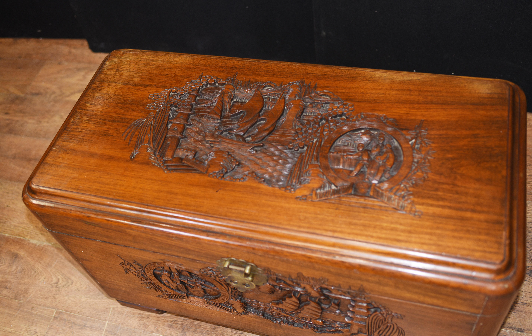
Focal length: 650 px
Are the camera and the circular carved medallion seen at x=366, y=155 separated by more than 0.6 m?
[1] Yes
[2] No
[1]

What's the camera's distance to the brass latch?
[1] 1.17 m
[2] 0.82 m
[1]

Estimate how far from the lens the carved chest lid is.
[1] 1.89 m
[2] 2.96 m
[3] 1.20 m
[3]

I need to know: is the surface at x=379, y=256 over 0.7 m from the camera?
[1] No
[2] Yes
[2]

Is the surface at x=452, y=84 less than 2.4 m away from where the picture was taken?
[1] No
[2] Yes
[2]

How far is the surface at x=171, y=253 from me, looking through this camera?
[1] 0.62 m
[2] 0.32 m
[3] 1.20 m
[3]

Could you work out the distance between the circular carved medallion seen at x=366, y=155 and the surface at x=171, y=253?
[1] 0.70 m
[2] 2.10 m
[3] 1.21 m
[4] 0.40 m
[4]

